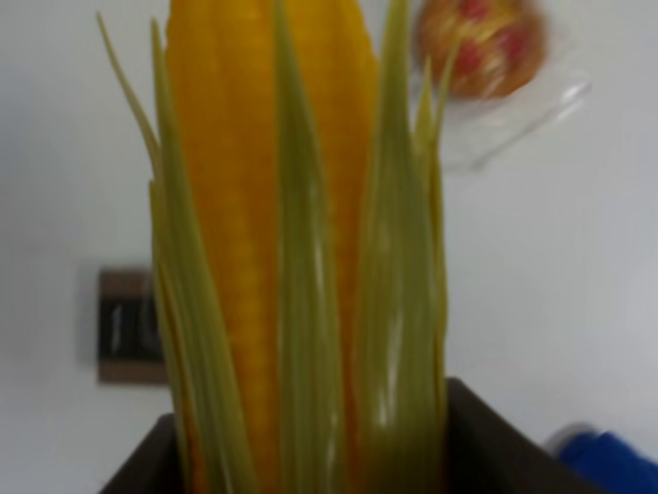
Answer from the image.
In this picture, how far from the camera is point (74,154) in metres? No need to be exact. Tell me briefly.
The camera is separated from point (74,154) by 0.39 m.

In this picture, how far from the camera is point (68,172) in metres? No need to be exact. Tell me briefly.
The camera is separated from point (68,172) by 0.39 m.

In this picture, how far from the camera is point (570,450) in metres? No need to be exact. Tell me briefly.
The camera is separated from point (570,450) by 0.36 m.

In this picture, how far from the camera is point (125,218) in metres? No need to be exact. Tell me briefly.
The camera is separated from point (125,218) by 0.39 m.

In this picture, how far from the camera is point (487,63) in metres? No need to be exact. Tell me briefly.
The camera is separated from point (487,63) by 0.32 m.

